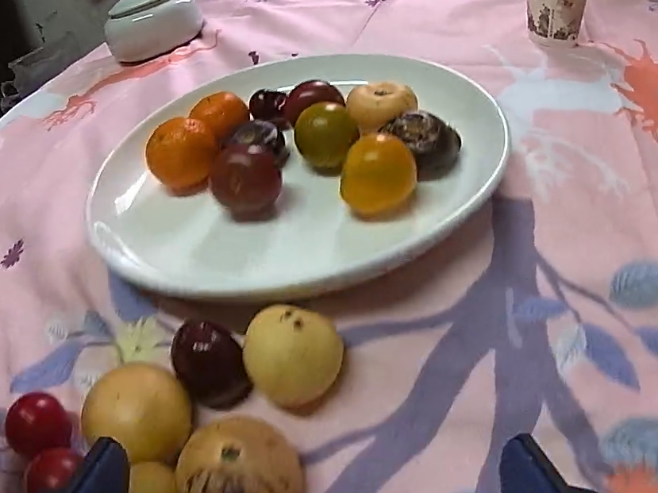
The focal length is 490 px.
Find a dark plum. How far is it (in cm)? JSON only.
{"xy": [209, 365], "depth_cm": 19.0}
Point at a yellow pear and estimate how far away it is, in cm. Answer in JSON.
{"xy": [293, 357], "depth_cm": 17.3}
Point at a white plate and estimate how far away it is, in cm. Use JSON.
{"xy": [245, 258], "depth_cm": 25.1}
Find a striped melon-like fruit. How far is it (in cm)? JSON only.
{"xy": [241, 476], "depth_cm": 14.4}
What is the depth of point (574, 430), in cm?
16.0
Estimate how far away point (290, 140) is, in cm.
31.8
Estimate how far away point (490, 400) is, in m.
0.177
